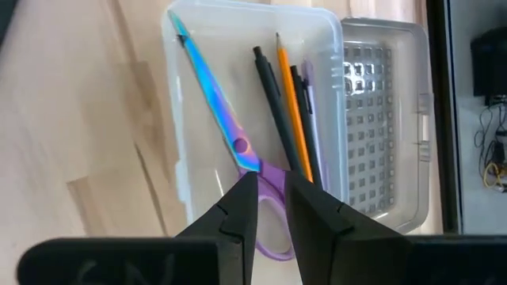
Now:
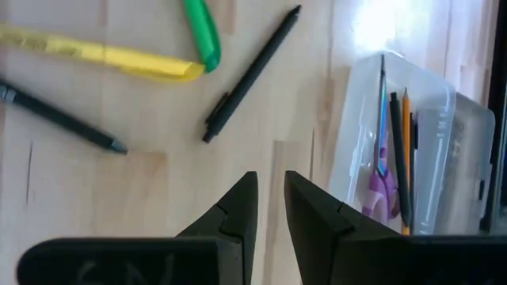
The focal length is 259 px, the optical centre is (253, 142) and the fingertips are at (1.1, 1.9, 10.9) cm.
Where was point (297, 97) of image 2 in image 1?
[86, 110]
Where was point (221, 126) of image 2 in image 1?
out of view
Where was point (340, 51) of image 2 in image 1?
[138, 16]
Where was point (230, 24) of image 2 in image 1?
out of view
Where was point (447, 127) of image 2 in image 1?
[340, 74]
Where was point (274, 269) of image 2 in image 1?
out of view
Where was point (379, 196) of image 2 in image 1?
[261, 200]
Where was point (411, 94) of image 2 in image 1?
[287, 40]
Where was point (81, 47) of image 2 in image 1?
out of view
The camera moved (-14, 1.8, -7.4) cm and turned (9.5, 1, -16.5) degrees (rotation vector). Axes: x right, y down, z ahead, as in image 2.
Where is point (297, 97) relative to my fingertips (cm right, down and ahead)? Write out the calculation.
Match in image 1: (86, 110)
Lens distortion: small
Without the rotation = (86, 110) rotated by (-9.5, -1, 16.5) degrees = (93, 106)
Parallax in x = 93 − 297 = -204 px
Pixels from centre = 93 − 253 = -160 px
Depth = (focal length × move right − pixels from centre × move ahead) ÷ parallax = (259 × (-14) − (-160) × (-7.4)) ÷ (-204) = (-3626 − 1184) ÷ (-204) = -4810 ÷ (-204) = 23.6 cm
Right of the camera = (x − centre x) × depth ÷ focal length = (297 − 253) × 23.6 ÷ 259 = 4.0 cm
Down from the camera = (y − centre y) × depth ÷ focal length = (97 − 142) × 23.6 ÷ 259 = -4.1 cm
Offset = (right, down, depth) − fingertips = (4.0, -4.1, 23.6) − (1.1, 1.9, 10.9) = (2.9, -6.0, 12.7) cm
Between the fingers? no
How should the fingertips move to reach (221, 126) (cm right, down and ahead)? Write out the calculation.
Match in image 1: out of view, so can't triangulate
Estimated depth ≈ 19.4 cm
Right of the camera = (x − centre x) × depth ÷ focal length = (221 − 253) × 19.4 ÷ 259 = -2.4 cm
Down from the camera = (y − centre y) × depth ÷ focal length = (126 − 142) × 19.4 ÷ 259 = -1.2 cm
Offset = (right, down, depth) − fingertips = (-2.4, -1.2, 19.4) − (1.1, 1.9, 10.9) = (-3.5, -3.1, 8.5) cm
Between the fingers? no
